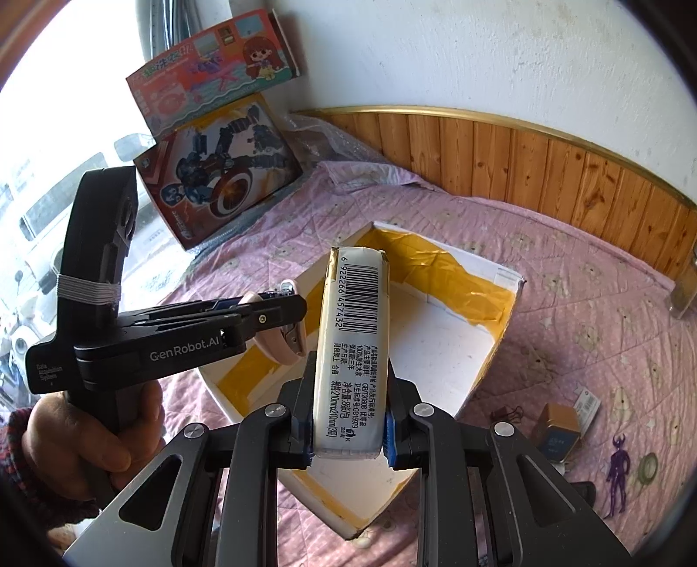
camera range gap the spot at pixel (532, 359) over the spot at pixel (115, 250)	20.4 cm
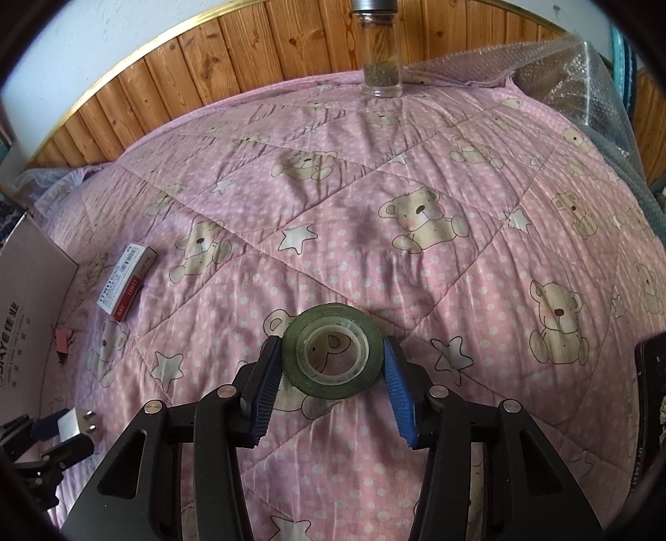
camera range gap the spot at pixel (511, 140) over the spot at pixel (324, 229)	4.8 cm
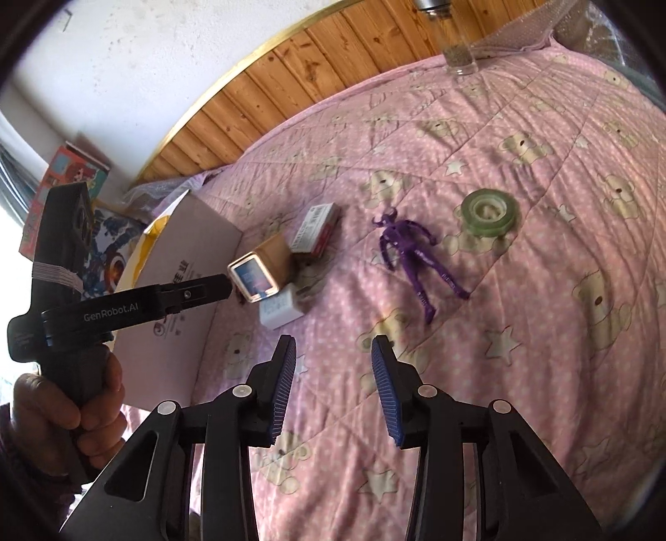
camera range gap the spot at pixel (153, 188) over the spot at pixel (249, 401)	68.7 cm
